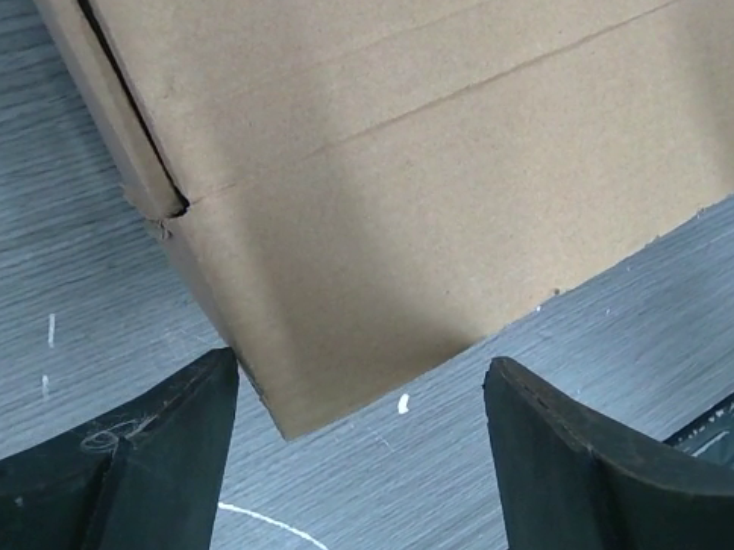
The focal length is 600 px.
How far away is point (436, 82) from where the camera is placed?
134mm

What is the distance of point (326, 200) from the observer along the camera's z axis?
0.129m

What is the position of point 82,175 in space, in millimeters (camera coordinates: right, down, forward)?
(-83, -29, 173)

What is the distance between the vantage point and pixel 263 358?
0.129m

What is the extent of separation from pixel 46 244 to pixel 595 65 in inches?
6.27

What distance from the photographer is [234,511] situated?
8.84 inches

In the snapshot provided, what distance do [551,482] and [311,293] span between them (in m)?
0.063

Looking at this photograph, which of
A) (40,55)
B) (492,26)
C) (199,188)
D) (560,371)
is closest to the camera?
(199,188)

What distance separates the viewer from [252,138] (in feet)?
0.394

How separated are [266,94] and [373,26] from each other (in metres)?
0.028

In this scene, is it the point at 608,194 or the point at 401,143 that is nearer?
the point at 401,143

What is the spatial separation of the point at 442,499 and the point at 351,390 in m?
0.164

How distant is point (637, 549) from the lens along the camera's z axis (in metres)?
0.065

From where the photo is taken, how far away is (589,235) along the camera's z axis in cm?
15.8

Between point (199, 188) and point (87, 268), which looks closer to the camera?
point (199, 188)

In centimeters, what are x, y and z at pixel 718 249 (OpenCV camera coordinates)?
(19.9, -1.5, 33.6)

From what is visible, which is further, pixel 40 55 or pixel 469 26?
pixel 40 55

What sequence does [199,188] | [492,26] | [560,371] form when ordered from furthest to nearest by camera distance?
[560,371]
[492,26]
[199,188]

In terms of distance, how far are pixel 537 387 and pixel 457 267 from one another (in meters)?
0.039

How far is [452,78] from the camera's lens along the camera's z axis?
0.136m

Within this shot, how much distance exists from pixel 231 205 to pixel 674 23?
12.8 cm

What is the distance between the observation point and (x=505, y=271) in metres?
0.149

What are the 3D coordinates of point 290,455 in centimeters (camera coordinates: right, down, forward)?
(-3.0, 7.1, 23.0)
